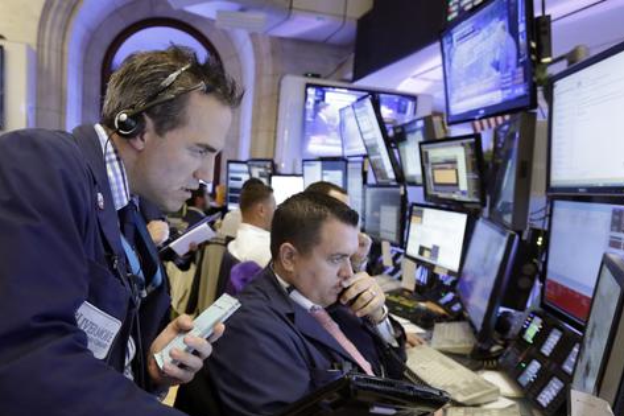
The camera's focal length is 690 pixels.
which one is more distant the flat screen monitor @ (618,338) or the computer keyboard @ (450,377)
The computer keyboard.
which one is more distant the surface at (9,184) or the surface at (388,334)
The surface at (388,334).
Compute the depth of the black tablet @ (350,414) in camera coordinates. Answer in millimeters.
1015mm.
I want to know how far the surface at (165,94) is from the camera. Answer in millimeters.
1098mm.
what is distance of the surface at (145,130) to the camera
Answer in millimeters.
1113mm.
